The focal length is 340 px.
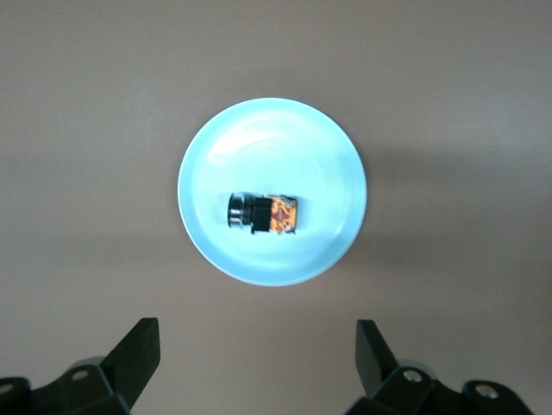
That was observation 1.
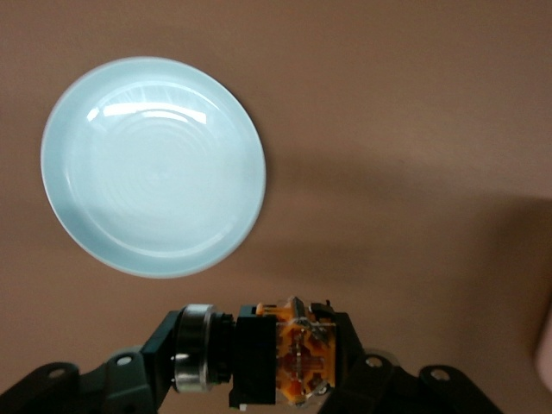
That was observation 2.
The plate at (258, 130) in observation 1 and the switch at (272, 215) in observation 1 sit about 9 centimeters from each other.
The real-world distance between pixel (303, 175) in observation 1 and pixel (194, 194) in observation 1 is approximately 11 centimeters.
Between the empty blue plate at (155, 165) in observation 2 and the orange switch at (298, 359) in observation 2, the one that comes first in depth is the orange switch.
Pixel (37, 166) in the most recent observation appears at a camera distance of 29 centimeters.
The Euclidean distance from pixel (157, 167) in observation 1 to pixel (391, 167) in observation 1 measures 24 centimeters.
